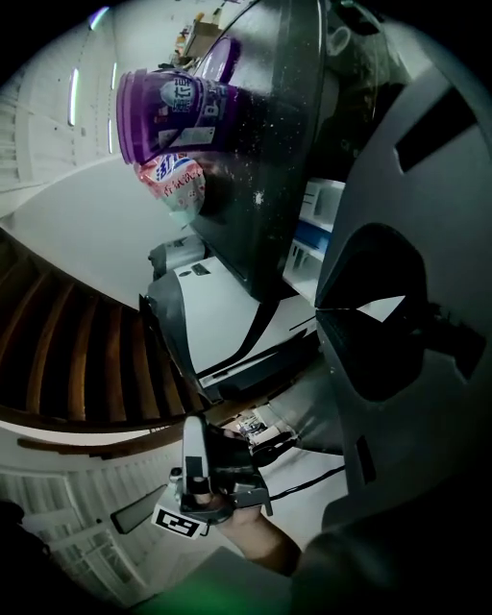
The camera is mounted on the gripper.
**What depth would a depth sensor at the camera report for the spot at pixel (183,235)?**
About 132.9 cm.

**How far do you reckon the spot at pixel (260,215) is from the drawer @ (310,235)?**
About 7.6 cm.

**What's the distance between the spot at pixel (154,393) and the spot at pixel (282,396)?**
About 196.3 cm.

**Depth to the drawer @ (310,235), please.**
About 18.5 cm.

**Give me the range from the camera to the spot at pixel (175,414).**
About 106.7 cm.

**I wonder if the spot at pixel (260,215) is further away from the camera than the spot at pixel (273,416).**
No.

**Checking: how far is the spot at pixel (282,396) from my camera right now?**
About 218.0 cm.

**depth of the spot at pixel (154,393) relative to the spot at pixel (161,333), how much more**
About 48.1 cm.

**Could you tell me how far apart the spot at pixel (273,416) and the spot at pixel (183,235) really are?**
About 399.6 cm.

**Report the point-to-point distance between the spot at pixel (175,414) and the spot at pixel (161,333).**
About 104.1 cm.

